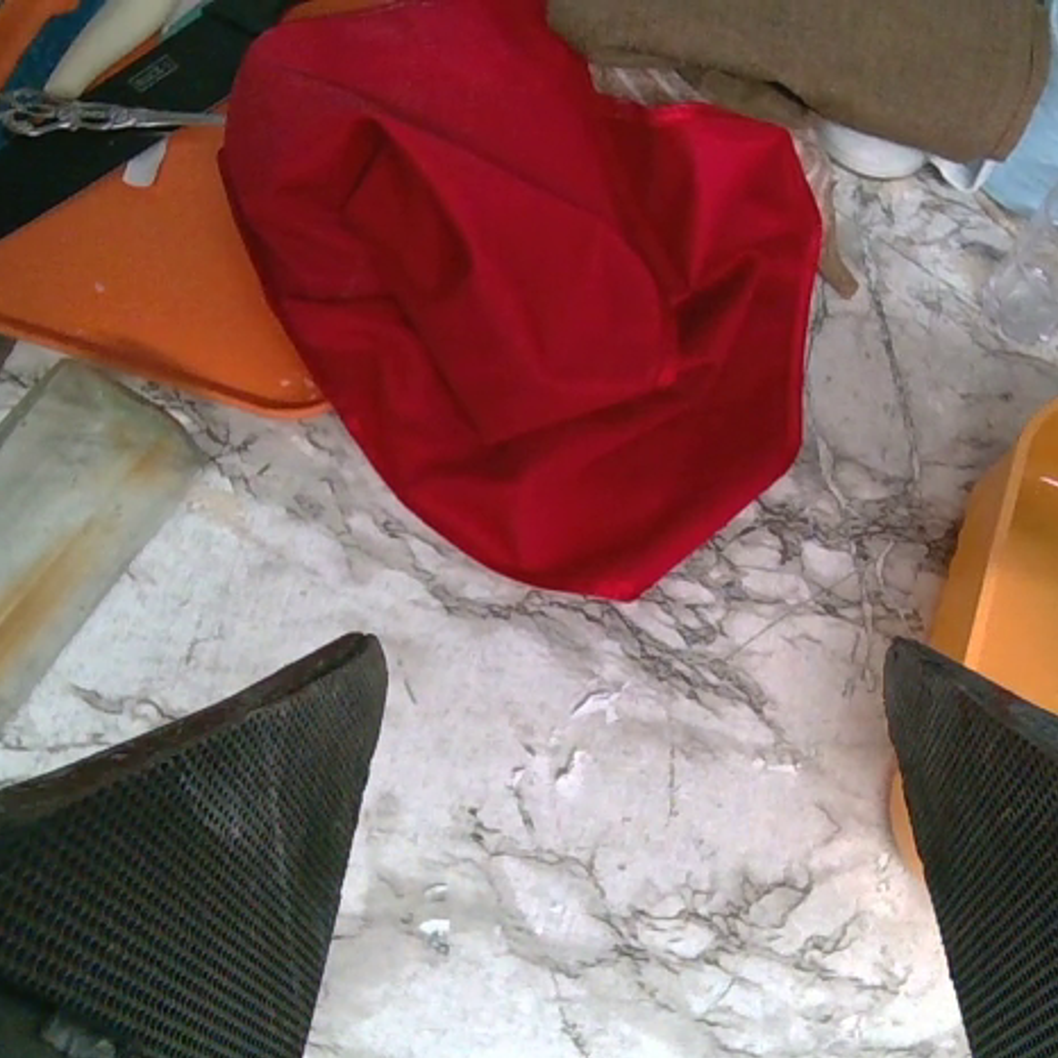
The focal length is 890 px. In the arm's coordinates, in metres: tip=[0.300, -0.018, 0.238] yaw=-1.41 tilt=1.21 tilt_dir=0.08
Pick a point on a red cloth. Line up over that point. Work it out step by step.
Red cloth: pixel (536, 282)
Going straight down, the gripper lands at: (510, 769)
Offset right in the picture: about -0.002 m
Offset up in the picture: about 0.185 m
Picture right, in the arm's axes = (cos(yaw), sin(yaw)) = (cos(-1.41), sin(-1.41)) = (0.160, -0.987)
Picture up, in the arm's axes = (-sin(yaw), cos(yaw)) = (0.987, 0.160)
Move = offset right * picture right + offset up * picture up = -0.002 * (0.160, -0.987) + 0.185 * (0.987, 0.160) = (0.182, 0.032) m
Goal = tip + move = (0.300, -0.018) + (0.182, 0.032) = (0.482, 0.014) m
Length of the move = sqrt(0.182^2 + 0.032^2) = 0.185 m
Already lined up (within 0.02 m)? 0.185 >= 0.02, so no
